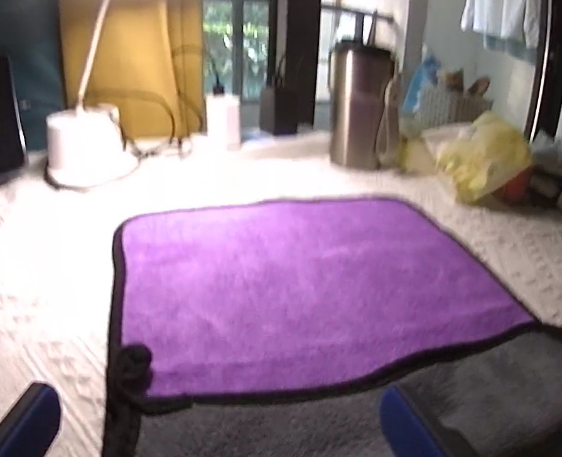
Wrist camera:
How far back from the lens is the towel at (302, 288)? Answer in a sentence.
The towel at (302, 288) lies at roughly 25.3 cm from the camera.

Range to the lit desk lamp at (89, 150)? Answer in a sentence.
Relative to the camera, the lit desk lamp at (89, 150) sits at a depth of 40.2 cm.

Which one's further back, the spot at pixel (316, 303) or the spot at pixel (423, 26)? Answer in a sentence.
Of the spot at pixel (316, 303) and the spot at pixel (423, 26), the more remote from the camera is the spot at pixel (423, 26).

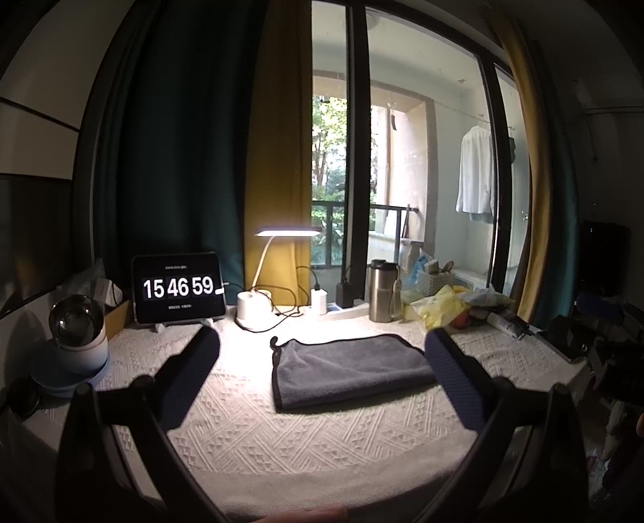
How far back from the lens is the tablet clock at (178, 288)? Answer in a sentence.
The tablet clock at (178, 288) lies at roughly 55.6 cm from the camera.

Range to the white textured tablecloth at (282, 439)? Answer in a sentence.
Relative to the camera, the white textured tablecloth at (282, 439) sits at a depth of 25.9 cm.

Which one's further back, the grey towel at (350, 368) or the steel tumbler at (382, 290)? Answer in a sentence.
Of the grey towel at (350, 368) and the steel tumbler at (382, 290), the more remote from the camera is the steel tumbler.

